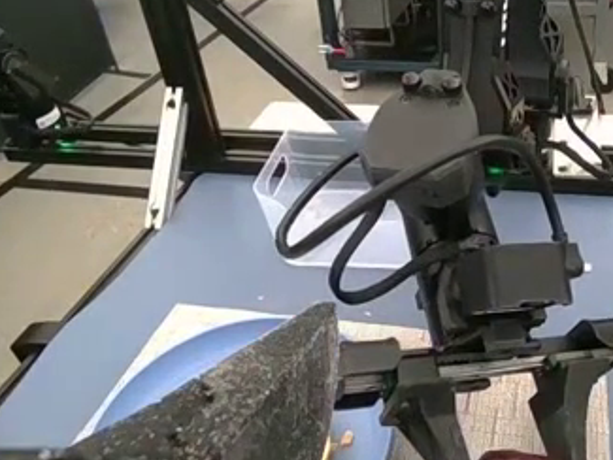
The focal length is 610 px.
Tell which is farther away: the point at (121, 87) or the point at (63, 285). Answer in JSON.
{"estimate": "point at (121, 87)"}

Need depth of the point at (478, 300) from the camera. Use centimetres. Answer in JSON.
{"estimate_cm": 29.5}

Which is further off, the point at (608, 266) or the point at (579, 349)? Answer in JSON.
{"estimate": "point at (608, 266)"}

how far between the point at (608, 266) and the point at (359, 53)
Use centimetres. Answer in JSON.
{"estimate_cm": 256.0}

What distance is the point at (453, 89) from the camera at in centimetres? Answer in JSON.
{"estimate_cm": 32.7}

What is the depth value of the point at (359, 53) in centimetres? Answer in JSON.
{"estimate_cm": 289.7}

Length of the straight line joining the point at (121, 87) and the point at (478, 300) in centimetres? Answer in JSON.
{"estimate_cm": 338.0}

